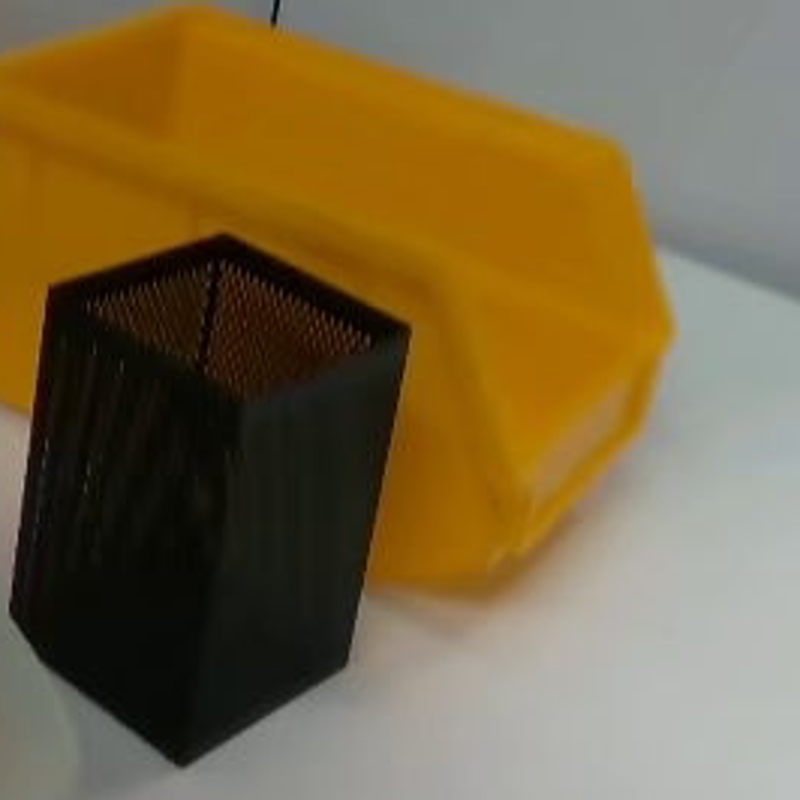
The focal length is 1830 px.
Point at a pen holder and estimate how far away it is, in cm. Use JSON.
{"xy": [218, 392], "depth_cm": 43.9}
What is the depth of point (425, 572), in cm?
55.1
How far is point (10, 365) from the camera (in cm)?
61.7
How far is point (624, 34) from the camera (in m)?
0.86
